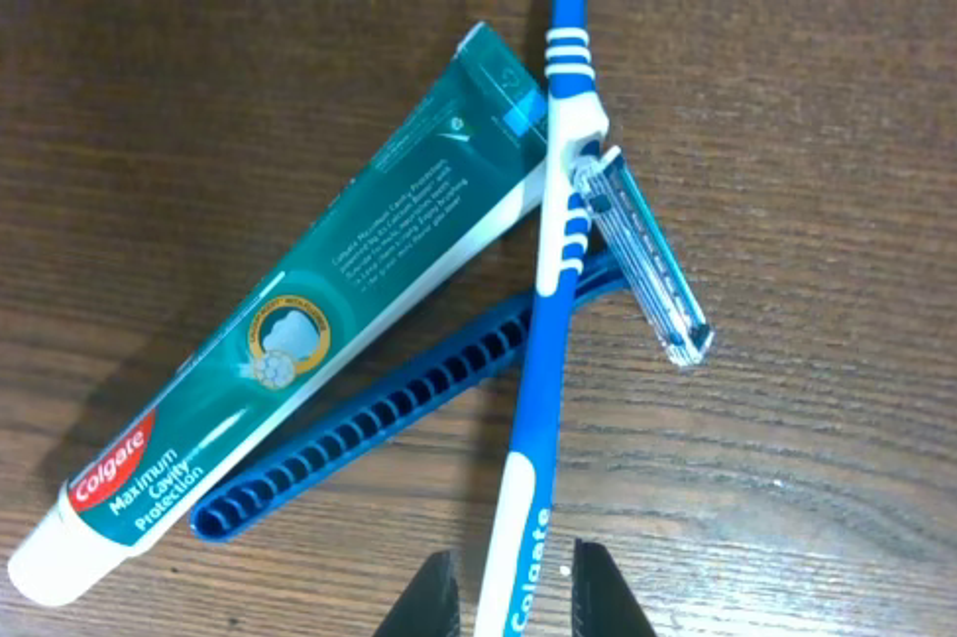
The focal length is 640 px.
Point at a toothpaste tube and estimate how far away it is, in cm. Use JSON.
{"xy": [447, 187], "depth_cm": 12.6}
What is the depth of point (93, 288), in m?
0.144
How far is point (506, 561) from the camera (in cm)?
11.9
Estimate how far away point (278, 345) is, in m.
0.123
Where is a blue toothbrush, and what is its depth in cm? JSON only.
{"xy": [578, 116], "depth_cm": 11.9}
